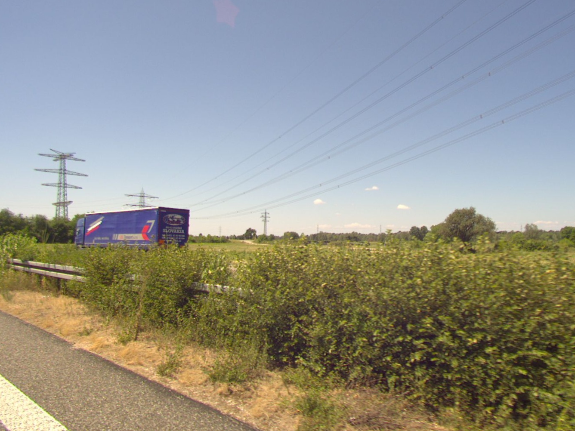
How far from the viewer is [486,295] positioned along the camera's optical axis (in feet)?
10.7

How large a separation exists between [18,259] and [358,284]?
11158 millimetres

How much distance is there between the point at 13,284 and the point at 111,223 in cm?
2718

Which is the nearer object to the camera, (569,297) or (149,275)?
(569,297)

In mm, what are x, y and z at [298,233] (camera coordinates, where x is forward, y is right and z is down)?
(5278, 146, 221)

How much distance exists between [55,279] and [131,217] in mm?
24350

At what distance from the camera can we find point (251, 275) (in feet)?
20.9

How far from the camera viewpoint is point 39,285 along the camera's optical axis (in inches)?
474

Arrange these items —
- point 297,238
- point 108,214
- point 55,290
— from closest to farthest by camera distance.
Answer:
point 297,238, point 55,290, point 108,214

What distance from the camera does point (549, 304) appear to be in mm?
2968

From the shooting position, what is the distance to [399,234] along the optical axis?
4359mm

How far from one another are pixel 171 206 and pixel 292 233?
88.8 feet

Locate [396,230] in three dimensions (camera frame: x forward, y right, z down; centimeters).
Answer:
(430, 111, 15)

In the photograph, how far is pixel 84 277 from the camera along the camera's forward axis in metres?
9.07

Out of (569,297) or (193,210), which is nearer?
(569,297)

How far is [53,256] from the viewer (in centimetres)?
1128

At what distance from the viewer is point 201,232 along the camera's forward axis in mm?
31908

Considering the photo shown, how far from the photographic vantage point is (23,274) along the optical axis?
14.5 m

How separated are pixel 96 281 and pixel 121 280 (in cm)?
47

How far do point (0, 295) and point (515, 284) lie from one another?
468 inches

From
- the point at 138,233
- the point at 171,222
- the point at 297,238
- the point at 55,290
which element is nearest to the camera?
the point at 297,238

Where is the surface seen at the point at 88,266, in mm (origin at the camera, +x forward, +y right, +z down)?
(8679, -3861, 984)
